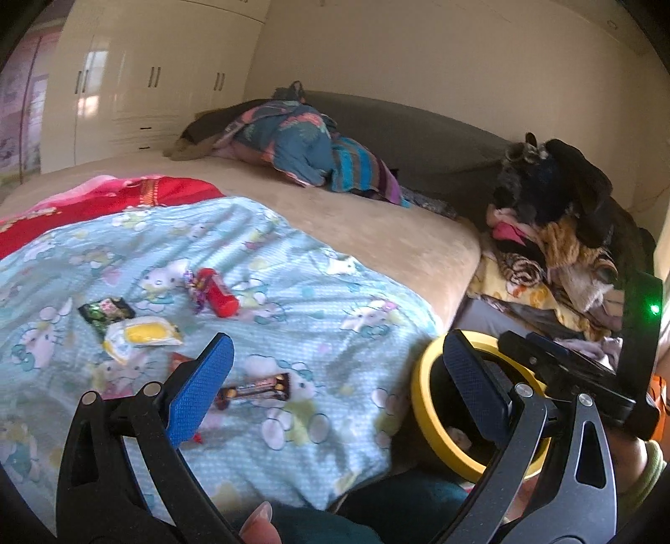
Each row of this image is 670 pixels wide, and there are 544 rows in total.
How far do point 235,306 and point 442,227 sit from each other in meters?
0.99

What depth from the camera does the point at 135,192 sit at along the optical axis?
53.2cm

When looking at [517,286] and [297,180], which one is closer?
[517,286]

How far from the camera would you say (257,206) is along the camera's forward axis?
2.117 feet

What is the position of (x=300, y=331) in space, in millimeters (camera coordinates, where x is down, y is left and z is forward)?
(88, 47, 341)

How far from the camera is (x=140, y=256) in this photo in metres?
0.34

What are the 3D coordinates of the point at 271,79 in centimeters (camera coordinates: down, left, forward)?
(-204.4, 68.8, 221.7)

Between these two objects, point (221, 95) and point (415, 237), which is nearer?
point (415, 237)

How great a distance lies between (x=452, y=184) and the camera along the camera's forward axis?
1412mm

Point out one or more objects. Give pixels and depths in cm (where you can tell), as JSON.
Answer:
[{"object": "light-blue cartoon blanket", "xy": [293, 301], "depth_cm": 38.4}, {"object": "dark green packet", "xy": [106, 312]}, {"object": "white-and-yellow packet", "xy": [140, 335], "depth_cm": 21.8}, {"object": "brown bar wrapper", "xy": [255, 387], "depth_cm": 22.3}, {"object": "red tube", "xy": [220, 297], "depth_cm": 33.1}]

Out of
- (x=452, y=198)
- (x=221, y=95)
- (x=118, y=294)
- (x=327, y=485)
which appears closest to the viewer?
(x=327, y=485)

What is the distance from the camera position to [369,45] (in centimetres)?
158.4

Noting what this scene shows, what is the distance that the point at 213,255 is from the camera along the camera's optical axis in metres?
0.42

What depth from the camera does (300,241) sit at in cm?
52.4

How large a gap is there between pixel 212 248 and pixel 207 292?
13.3 centimetres

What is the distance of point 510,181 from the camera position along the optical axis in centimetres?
86.8

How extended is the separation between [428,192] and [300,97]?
125.4cm

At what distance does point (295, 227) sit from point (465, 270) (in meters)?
0.55
